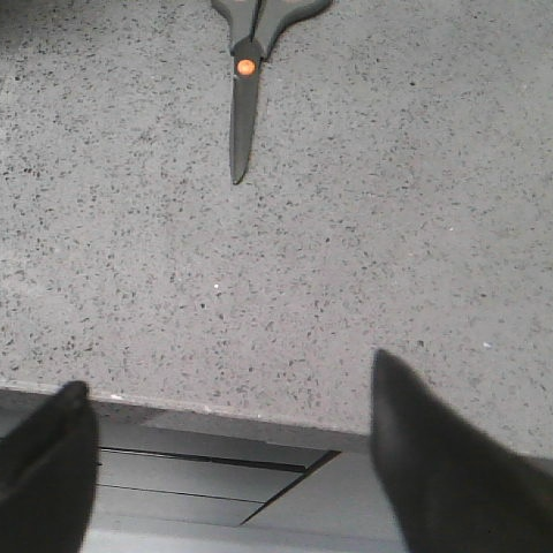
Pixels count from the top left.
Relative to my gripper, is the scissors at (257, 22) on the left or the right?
Right, no doubt.
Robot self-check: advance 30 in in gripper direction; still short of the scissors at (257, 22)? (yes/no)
no
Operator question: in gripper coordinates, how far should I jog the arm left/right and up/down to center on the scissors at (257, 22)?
Move 0.5 in right and 3.4 in up.
